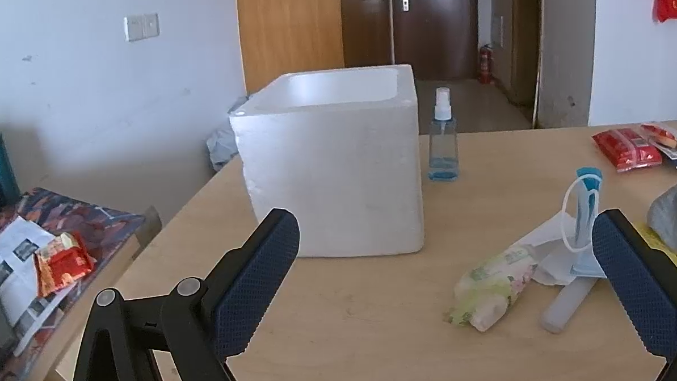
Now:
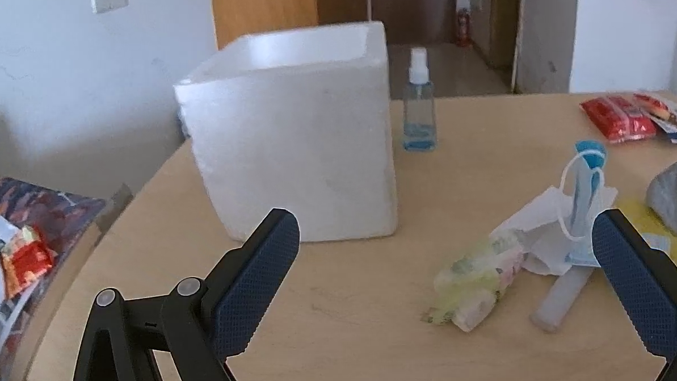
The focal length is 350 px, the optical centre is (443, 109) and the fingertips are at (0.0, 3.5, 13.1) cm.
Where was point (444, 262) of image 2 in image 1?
[464, 272]
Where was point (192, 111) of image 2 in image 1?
[247, 140]
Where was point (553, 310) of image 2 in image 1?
[558, 314]
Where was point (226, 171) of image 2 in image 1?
[273, 193]
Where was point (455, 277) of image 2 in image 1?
[473, 283]
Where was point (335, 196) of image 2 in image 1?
[370, 217]
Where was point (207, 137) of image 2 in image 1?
[259, 163]
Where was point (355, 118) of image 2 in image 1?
[390, 151]
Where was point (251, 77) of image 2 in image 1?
[299, 112]
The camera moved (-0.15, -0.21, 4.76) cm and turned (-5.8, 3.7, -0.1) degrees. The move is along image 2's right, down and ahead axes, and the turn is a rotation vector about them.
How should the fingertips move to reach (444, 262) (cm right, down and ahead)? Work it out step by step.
Match in image 1: (464, 272)
Lens distortion: too large to triangulate
Depth by eye ≈ 27.1 cm
Right of the camera ≈ 0.1 cm
Down from the camera ≈ 12.6 cm
Offset = (right, down, depth) - fingertips = (0.1, 12.6, 27.1) - (0.0, 3.5, 13.1) = (0.1, 9.1, 14.0) cm
Is that point where the fingertips would close? no
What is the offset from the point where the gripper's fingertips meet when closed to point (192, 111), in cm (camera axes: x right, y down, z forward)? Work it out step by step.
Match in image 1: (247, 140)
Lens distortion: too large to triangulate
Depth by eye ≈ 21.7 cm
Right of the camera ≈ -19.2 cm
Down from the camera ≈ 0.1 cm
Offset = (right, down, depth) - fingertips = (-19.2, 0.1, 21.7) - (0.0, 3.5, 13.1) = (-19.2, -3.4, 8.6) cm
Is that point where the fingertips would close? no
